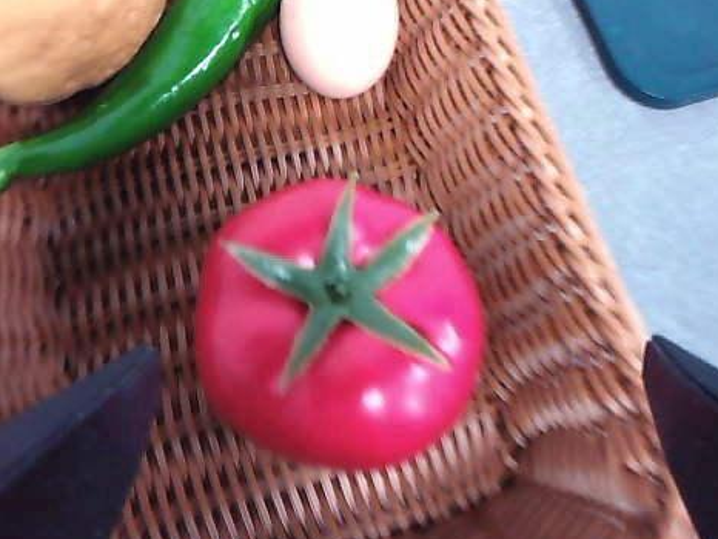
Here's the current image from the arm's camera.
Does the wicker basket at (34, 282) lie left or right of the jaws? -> Left
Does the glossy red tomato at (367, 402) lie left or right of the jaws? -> Left
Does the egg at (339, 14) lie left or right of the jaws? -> Left
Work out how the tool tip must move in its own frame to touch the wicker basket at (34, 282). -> 12.0cm to the left / 3.5cm down / 9.6cm forward
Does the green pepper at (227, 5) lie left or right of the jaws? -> Left
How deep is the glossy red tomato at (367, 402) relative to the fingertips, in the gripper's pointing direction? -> 3.7cm
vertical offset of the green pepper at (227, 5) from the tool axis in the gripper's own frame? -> 4.6cm up
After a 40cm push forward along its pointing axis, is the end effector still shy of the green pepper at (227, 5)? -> No
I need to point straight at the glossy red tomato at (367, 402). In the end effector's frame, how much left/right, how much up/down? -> 1.0cm to the left / 3.7cm down
